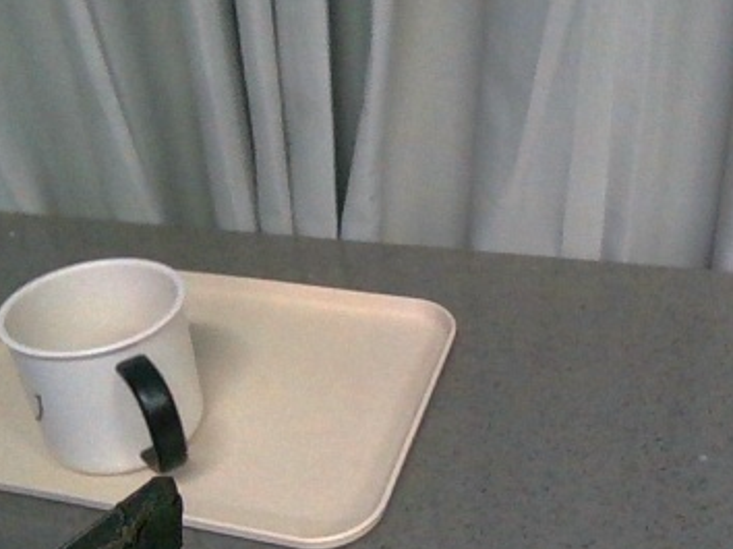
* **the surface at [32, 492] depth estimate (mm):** 448
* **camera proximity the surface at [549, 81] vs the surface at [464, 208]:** surface at [549, 81]
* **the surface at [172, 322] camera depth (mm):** 438
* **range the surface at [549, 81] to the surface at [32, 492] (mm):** 401
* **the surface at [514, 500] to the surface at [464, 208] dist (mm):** 292
